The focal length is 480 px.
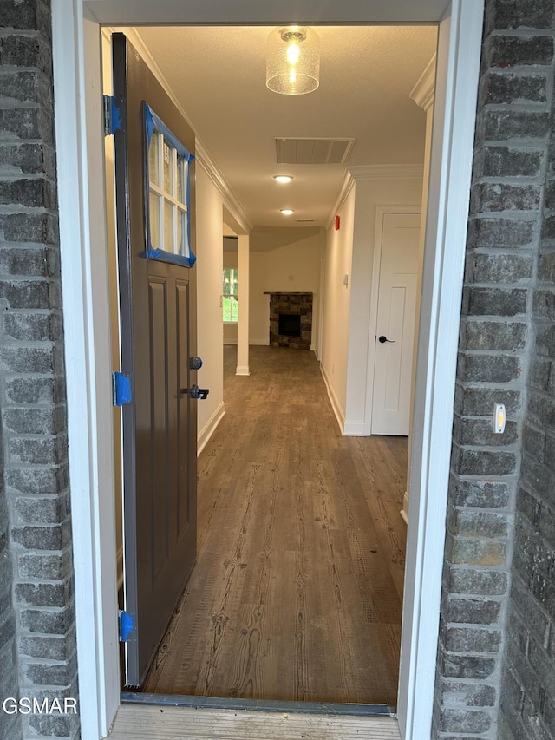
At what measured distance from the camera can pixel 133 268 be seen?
1.46 metres

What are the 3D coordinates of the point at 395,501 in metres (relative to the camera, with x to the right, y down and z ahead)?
(0.79, 0.88, 3.20)

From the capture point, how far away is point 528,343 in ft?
3.79

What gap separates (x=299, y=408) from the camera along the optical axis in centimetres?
580

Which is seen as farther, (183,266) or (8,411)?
(183,266)

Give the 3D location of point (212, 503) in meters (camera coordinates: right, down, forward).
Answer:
(-0.43, 0.87, 3.11)

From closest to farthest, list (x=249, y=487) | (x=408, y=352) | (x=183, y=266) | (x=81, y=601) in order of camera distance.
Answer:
(x=81, y=601) < (x=183, y=266) < (x=249, y=487) < (x=408, y=352)

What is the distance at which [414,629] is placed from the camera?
1347mm

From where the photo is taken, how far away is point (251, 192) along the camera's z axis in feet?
17.7

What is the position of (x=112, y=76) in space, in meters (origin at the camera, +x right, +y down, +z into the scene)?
(-0.49, -0.87, 1.42)

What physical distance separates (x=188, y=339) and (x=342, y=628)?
1386 millimetres

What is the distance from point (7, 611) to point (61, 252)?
3.07ft

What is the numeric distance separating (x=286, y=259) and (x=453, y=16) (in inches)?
405

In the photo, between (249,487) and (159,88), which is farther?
(249,487)

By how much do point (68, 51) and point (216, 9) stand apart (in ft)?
1.25

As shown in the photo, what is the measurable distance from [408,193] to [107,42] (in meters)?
3.06

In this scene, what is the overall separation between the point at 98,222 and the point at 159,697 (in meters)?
1.48

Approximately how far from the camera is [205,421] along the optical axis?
14.3 feet

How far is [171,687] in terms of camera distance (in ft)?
5.38

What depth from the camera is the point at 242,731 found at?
1.44 meters

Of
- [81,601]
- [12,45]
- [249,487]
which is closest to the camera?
[12,45]

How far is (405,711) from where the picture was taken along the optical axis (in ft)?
4.59

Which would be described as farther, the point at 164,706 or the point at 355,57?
the point at 355,57
